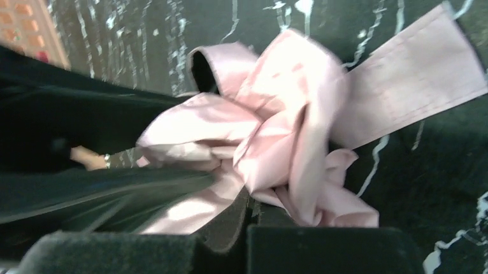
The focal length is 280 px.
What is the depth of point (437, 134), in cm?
9.9
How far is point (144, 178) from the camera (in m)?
0.11
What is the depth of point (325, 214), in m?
0.12
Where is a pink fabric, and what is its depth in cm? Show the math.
Location: (259, 127)
Opposite edges: (146, 157), (440, 111)
Apparent size = sqrt((440 - 146)^2 + (157 - 111)^2) = 298 px
Physical size ≈ 12.0 cm
Distance = focal length * physical size / apparent size = 280 * 12.0 / 298 = 11.3 cm
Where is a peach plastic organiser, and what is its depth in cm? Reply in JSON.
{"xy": [28, 34], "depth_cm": 34.6}
